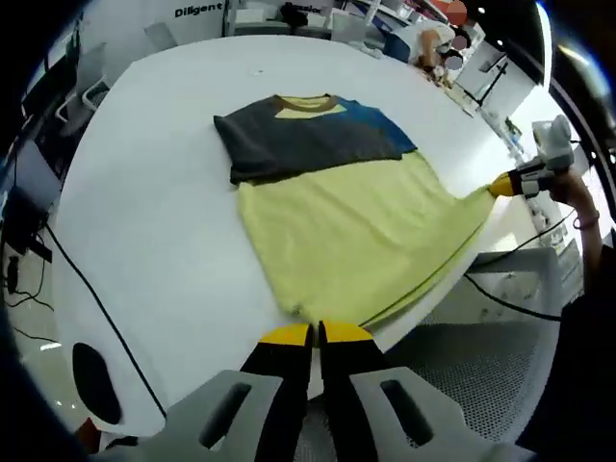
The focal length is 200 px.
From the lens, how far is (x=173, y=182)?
0.687 ft

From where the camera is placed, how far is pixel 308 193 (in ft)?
0.804

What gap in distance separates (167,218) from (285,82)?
1.270 feet

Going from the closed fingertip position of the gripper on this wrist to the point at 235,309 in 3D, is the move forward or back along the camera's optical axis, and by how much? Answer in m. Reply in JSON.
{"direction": "forward", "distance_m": 0.047}

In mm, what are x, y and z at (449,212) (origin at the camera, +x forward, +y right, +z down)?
(292, 235, -31)

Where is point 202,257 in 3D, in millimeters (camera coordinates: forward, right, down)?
(184, -111, 27)

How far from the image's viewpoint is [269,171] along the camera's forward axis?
0.237 metres

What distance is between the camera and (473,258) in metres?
0.279

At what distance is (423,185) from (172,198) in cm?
38.1

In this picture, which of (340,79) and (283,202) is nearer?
(283,202)

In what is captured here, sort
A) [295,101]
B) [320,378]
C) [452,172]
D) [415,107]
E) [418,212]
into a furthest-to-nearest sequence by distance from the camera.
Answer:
[415,107], [452,172], [295,101], [418,212], [320,378]

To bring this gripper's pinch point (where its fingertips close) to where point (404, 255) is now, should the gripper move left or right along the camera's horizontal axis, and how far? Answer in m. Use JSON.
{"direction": "right", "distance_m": 0.117}

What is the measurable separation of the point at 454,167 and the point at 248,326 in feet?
1.720

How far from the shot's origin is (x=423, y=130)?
1.418 ft

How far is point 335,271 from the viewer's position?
0.208 metres

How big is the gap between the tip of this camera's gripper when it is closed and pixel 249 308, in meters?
0.079

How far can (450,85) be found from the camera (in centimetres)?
117.5

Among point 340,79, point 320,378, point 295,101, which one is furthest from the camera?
point 340,79

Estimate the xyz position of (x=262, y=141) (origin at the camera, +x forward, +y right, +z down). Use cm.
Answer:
(26.1, -7.1, -12.5)

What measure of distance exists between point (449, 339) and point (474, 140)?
0.833 meters

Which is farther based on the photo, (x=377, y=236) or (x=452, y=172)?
(x=452, y=172)

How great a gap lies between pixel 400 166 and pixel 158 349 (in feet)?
1.397

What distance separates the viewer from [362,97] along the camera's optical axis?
1.381 feet

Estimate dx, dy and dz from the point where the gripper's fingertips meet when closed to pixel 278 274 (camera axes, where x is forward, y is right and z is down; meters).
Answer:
(0.071, -0.031, -0.007)

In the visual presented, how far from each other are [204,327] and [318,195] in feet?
0.637

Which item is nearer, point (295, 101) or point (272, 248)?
point (272, 248)

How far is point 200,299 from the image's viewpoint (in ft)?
0.545
